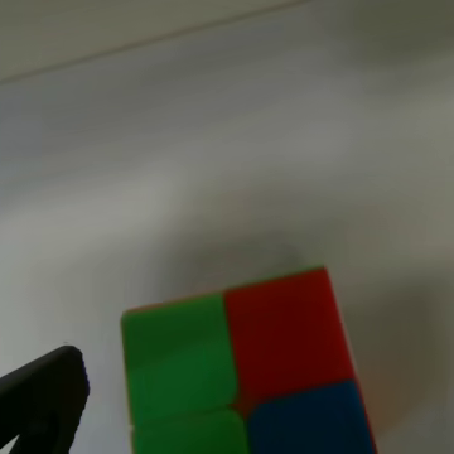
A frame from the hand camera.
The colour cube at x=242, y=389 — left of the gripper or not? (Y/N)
Y

